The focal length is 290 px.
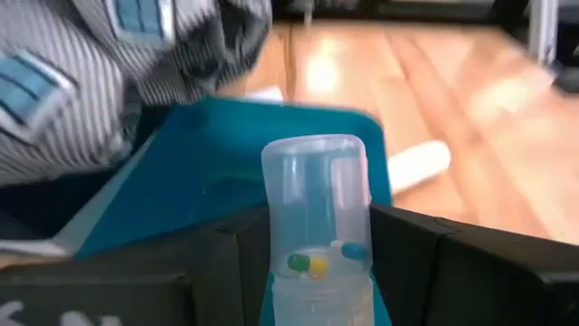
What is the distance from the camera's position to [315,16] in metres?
0.470

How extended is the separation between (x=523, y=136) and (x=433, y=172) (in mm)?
134

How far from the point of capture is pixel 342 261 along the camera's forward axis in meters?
0.090

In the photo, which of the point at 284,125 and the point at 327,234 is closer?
the point at 327,234

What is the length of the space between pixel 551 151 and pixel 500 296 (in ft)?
1.007

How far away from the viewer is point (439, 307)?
61 millimetres

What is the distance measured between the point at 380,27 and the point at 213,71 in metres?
0.449

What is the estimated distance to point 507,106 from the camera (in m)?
0.320

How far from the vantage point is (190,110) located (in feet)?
0.611

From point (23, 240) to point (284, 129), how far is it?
159 mm

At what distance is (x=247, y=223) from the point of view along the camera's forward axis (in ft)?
0.236

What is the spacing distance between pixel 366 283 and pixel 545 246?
5.2 cm

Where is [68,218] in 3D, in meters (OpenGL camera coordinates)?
(-0.126, -0.030, -0.163)

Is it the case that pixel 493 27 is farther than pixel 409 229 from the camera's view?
Yes

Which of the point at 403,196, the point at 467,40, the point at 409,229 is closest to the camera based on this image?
the point at 409,229

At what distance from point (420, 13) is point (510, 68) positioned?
0.169 meters

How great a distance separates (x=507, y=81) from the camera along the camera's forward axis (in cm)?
36.0

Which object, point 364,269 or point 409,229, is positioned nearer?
point 409,229

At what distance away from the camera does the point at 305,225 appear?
0.297 feet

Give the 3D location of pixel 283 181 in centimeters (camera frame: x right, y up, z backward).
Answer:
(-0.3, -0.5, -8.9)

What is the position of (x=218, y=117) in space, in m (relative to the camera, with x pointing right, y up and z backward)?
(-0.050, 0.033, -0.197)

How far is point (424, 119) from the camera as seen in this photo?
30.0 cm

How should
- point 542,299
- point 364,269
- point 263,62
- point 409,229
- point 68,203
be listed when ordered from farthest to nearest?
point 263,62 → point 68,203 → point 364,269 → point 409,229 → point 542,299
